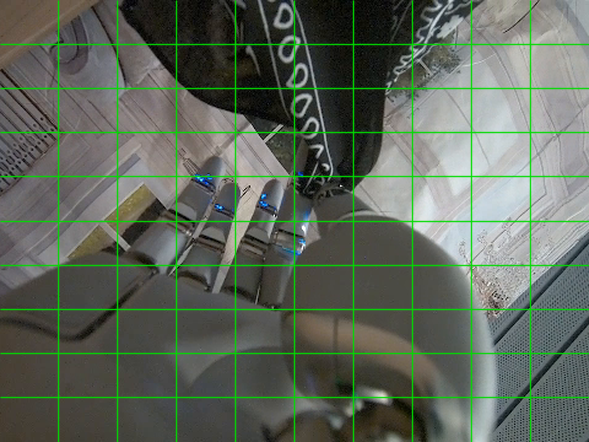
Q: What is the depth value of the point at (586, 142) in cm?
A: 58.9
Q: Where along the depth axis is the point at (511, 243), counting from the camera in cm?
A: 59.6
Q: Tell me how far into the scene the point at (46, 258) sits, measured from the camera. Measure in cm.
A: 38.8
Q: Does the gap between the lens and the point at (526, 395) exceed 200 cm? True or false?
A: False.
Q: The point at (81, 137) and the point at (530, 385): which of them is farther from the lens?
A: point at (530, 385)
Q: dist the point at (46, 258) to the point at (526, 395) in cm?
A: 151.5
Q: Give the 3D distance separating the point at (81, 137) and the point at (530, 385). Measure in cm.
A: 155.9
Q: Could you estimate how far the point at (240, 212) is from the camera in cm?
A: 45.0
